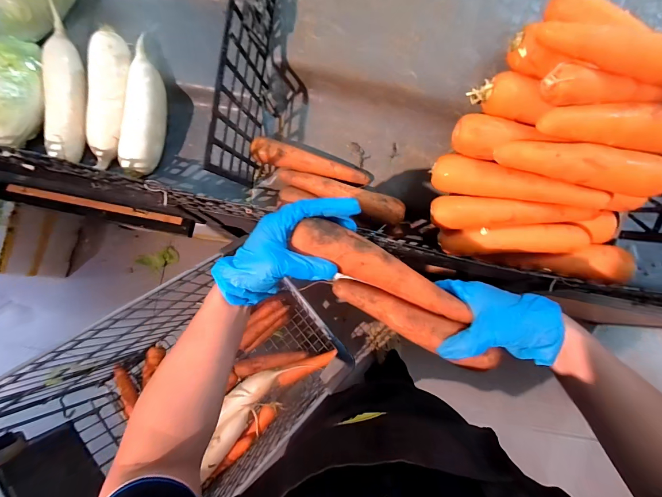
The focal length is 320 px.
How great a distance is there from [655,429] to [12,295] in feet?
5.93

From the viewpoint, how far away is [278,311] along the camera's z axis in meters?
0.86

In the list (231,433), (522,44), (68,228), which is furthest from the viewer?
(68,228)

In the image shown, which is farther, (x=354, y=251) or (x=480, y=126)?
(x=480, y=126)

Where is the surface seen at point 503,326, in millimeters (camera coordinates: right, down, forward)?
(167, 75, 310)

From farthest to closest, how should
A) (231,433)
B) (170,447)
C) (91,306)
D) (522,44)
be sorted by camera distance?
(91,306), (231,433), (522,44), (170,447)

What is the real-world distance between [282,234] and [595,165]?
1.186ft

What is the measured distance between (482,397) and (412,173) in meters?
1.22

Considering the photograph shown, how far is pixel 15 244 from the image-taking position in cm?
109.3

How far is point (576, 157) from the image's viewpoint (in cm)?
36.6

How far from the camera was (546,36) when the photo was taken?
0.36 metres

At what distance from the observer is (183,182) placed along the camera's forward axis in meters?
0.57

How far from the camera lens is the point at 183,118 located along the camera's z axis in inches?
23.16

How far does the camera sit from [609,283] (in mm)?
431

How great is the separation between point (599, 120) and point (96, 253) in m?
1.64

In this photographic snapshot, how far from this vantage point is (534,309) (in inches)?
12.33

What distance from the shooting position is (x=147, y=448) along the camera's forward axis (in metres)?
0.29

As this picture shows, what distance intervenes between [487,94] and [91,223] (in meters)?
1.46

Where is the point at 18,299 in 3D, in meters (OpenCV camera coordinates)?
(-1.228, 0.202, 1.256)

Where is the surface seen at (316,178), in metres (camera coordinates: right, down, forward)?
(-0.022, -0.108, 0.496)

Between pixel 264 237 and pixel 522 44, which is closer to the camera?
pixel 264 237

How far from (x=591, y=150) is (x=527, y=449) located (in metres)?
1.32
